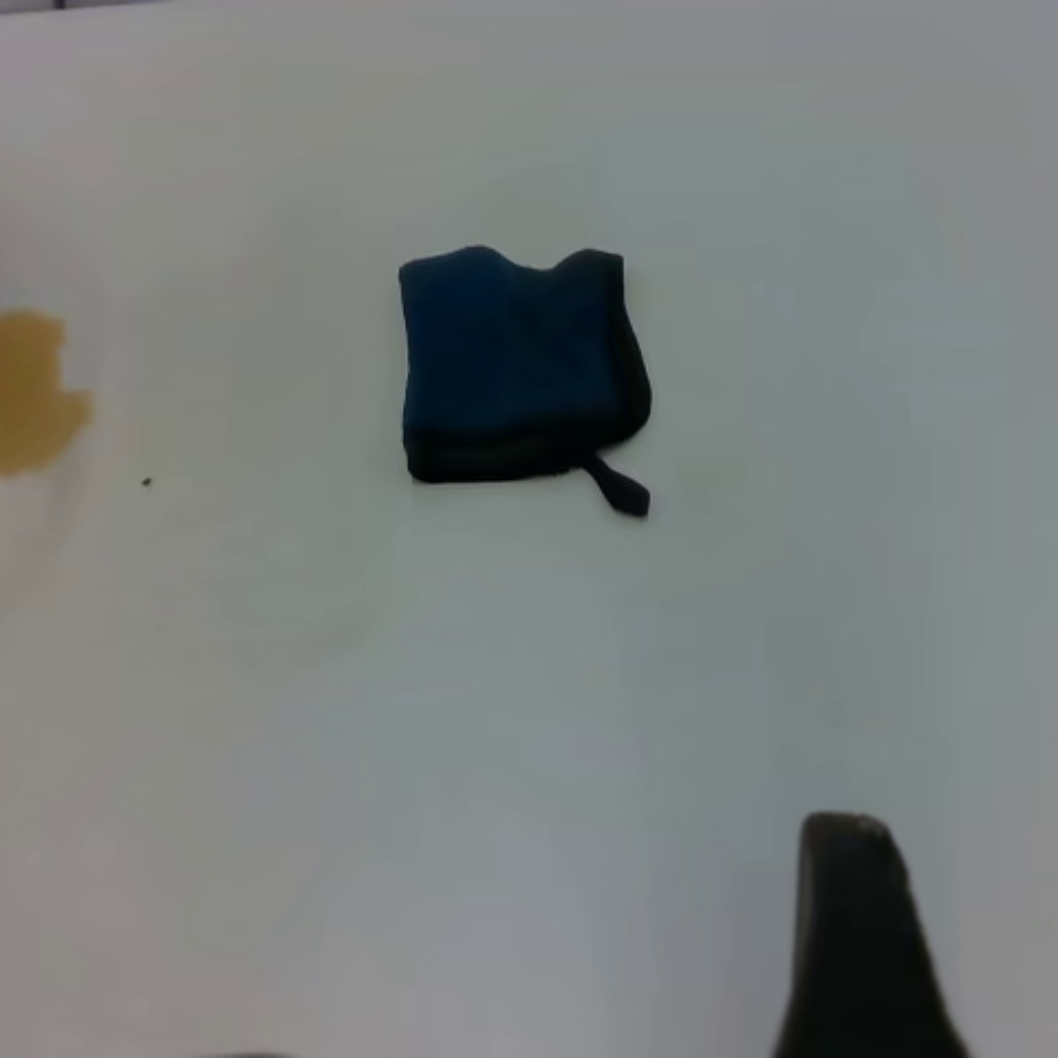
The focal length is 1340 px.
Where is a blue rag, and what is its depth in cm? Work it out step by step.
Pixel: (519, 364)
Endpoints: (406, 378), (648, 383)
Size in the image = √((648 − 406)² + (383 − 378)²) = 242 px
Actual size ≈ 10.8 cm
Depth = focal length × actual size ÷ size in the image = 1340 × 10.8 ÷ 242 = 59.8 cm
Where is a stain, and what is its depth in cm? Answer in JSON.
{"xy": [23, 395], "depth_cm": 61.7}
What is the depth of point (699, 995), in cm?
46.1
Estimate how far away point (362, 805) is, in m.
0.502
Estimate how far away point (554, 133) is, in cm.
70.3
